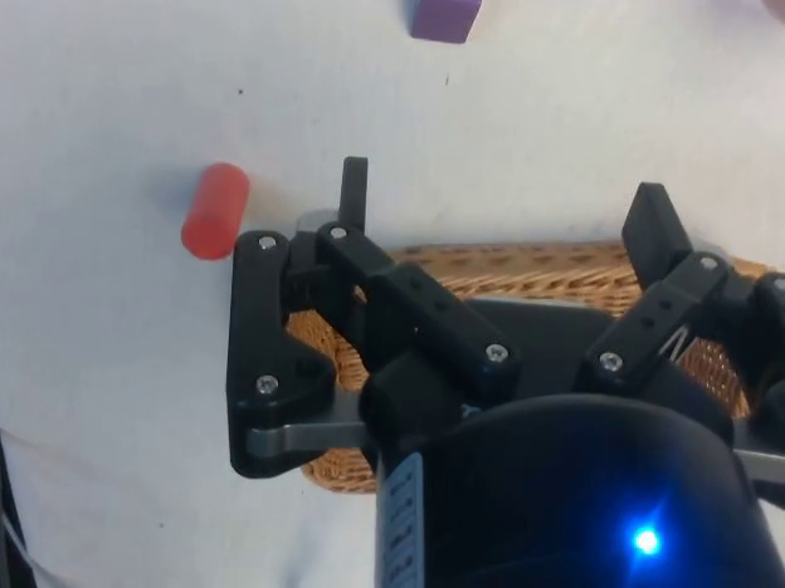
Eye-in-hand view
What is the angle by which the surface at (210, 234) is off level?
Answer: 4 deg
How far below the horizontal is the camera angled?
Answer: 52 deg
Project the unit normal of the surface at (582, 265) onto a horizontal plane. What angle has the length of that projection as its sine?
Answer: 71 deg
